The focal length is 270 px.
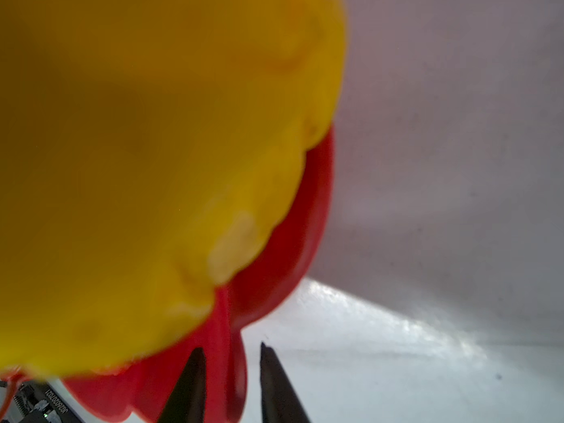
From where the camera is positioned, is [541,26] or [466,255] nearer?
[541,26]

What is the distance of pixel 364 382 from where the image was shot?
12.3 centimetres

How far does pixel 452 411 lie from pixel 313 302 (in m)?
0.058

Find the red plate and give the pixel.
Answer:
(289, 238)

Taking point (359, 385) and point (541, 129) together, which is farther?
point (359, 385)

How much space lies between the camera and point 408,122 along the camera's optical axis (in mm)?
91

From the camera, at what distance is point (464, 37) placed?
0.264ft

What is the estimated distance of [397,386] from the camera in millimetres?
118

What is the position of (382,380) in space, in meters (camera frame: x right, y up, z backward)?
(0.039, -0.064, -0.119)

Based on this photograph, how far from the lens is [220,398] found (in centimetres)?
9.6

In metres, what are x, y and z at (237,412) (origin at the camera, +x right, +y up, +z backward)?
(-0.017, -0.068, -0.097)

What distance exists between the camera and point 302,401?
139 millimetres

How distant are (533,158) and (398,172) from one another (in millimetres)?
30

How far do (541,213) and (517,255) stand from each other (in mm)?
12

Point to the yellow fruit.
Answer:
(61, 145)

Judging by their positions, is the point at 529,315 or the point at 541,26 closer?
the point at 541,26

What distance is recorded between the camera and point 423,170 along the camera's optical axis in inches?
3.69

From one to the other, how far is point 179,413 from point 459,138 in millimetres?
101

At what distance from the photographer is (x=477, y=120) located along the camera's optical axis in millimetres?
85
